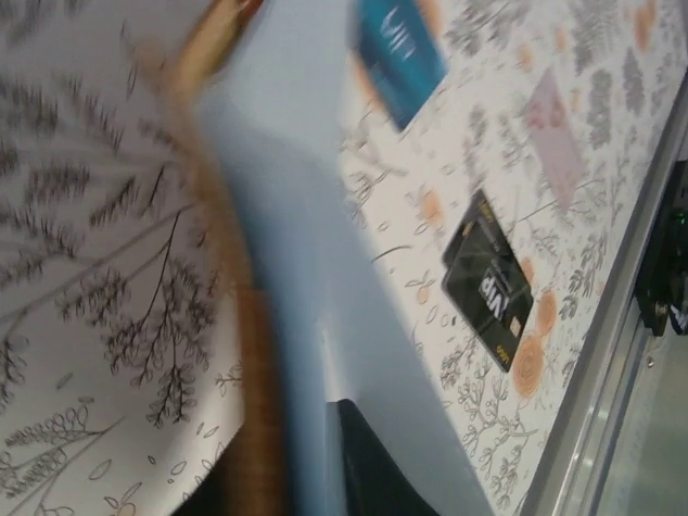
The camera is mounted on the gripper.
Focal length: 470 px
Question: How far are you from the black card? Measure from the fingertips. In centimeters, please. Just the number.
Answer: 19.0

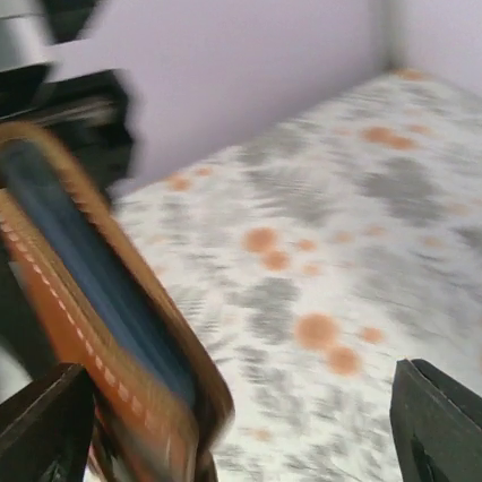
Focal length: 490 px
Question: How far are you from the card holder at 117,328? Measure from the fingertips. In centimeters, please. Just the number.
Answer: 3.4

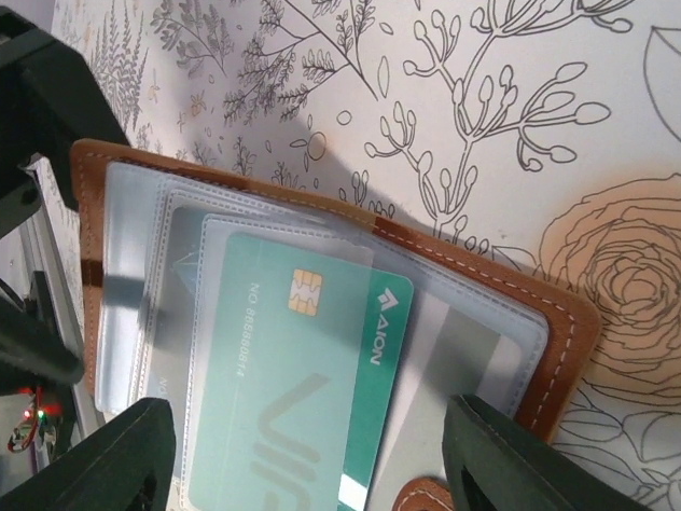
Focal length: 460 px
Question: How far are you from the teal-green card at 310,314? Measure from the fingertips. In centimeters, please. Just the number.
Answer: 2.8

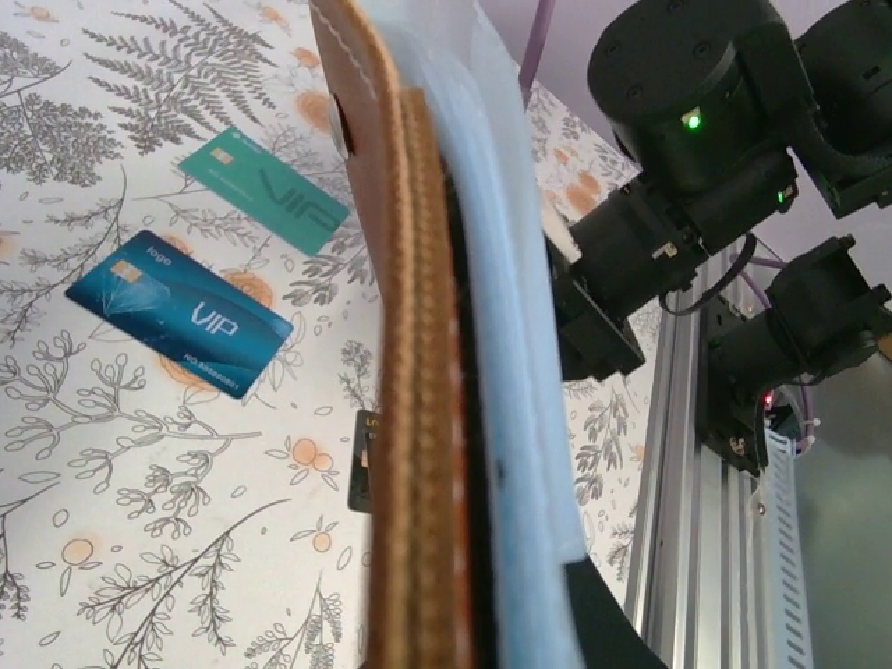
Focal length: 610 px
Question: How far are you from the blue card at 151,291? Measure from the fingertips. In centimeters, please. Just the number.
Answer: 25.3

